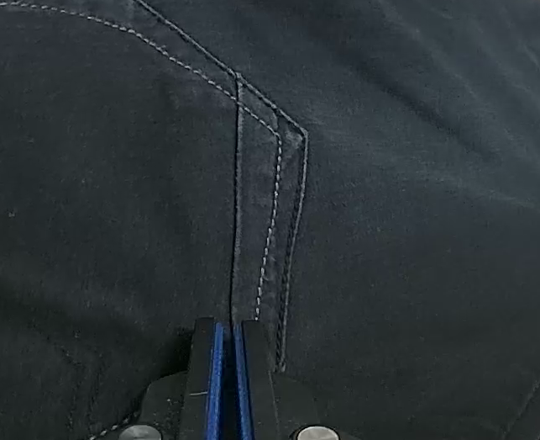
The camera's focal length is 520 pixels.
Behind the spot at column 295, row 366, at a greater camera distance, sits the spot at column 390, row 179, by 36 mm.
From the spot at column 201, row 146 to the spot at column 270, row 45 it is 46 mm.
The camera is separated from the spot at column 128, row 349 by 118 mm.
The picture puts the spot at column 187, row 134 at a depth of 145 mm.
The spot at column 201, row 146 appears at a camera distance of 145 mm.
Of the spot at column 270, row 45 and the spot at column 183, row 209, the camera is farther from the spot at column 270, row 45.
